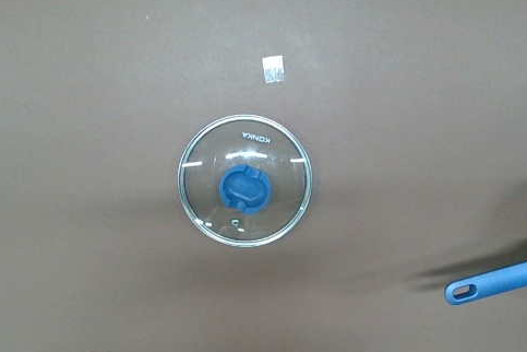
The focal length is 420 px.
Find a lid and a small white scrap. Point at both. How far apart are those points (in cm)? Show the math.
Lid: pixel (243, 175), depth ≈ 50.0 cm
Small white scrap: pixel (273, 65), depth ≈ 52.3 cm
Difference across the image ≈ 14.3 cm
Depth difference = 52.3 − 50.0 = 2.3 cm
Total distance = √(difference across the image² + depth difference²) = √(14.3² + 2.3²) = 14.5 cm
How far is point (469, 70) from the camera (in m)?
0.531
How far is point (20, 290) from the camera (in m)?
0.574
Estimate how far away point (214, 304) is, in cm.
58.6
